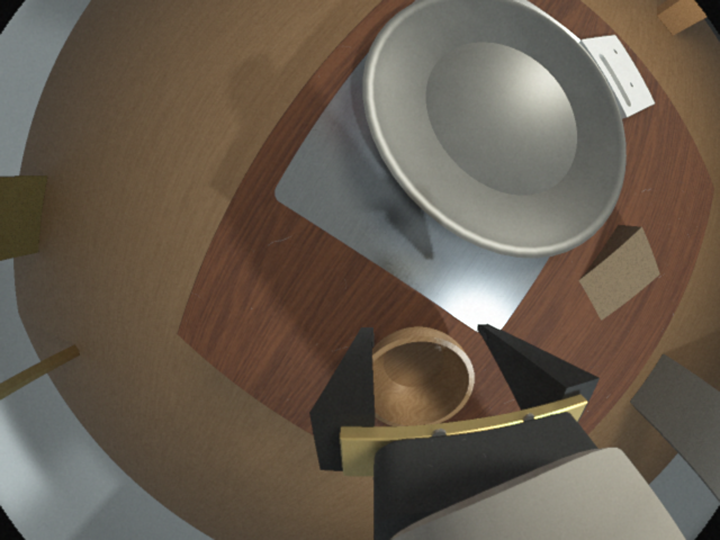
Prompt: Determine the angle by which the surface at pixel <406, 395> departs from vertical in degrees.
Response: 34

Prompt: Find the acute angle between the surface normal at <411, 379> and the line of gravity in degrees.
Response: 0

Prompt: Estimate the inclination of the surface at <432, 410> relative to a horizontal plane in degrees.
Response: 81

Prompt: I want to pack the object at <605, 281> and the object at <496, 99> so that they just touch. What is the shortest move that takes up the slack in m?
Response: 0.040

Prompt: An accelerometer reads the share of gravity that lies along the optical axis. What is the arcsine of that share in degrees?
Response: 77

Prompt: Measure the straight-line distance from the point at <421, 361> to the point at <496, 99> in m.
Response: 0.267

